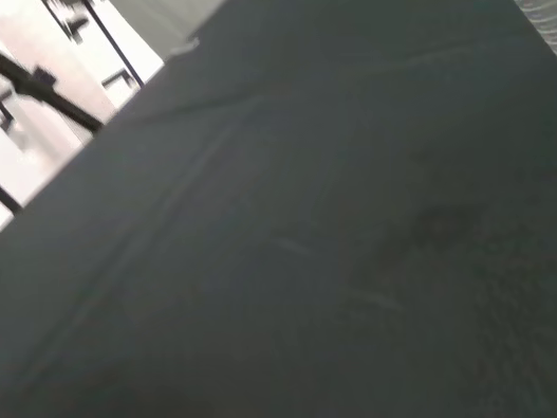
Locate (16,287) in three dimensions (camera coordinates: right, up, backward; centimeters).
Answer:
(-22.0, -6.6, -54.7)

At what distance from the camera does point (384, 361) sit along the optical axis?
30.0 cm

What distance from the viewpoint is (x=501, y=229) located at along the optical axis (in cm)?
32.9

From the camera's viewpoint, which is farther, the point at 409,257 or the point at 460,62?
the point at 460,62

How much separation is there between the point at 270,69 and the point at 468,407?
0.456m

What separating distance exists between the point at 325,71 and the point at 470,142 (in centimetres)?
21.8

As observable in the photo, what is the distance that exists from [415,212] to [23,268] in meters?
0.365

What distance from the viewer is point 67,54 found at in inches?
109.34

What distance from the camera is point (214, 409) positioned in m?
0.330

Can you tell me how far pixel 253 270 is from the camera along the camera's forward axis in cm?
40.4

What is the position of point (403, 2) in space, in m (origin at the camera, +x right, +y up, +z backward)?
(0.119, 0.198, -0.621)

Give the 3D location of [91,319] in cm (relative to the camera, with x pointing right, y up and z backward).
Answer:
(-13.0, -7.7, -45.2)

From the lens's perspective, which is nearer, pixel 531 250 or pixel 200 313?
pixel 531 250

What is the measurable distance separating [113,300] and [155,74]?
1.472ft

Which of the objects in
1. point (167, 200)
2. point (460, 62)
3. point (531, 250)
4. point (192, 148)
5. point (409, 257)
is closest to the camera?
point (531, 250)

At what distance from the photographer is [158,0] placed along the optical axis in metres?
2.260

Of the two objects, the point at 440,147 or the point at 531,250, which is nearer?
the point at 531,250

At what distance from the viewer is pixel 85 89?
2935 millimetres

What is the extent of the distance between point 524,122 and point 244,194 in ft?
0.658

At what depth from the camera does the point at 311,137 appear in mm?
501

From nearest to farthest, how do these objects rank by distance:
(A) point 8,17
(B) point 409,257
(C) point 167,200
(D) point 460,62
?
(B) point 409,257, (D) point 460,62, (C) point 167,200, (A) point 8,17

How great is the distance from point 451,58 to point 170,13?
6.362 ft

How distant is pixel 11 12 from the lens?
8.167ft
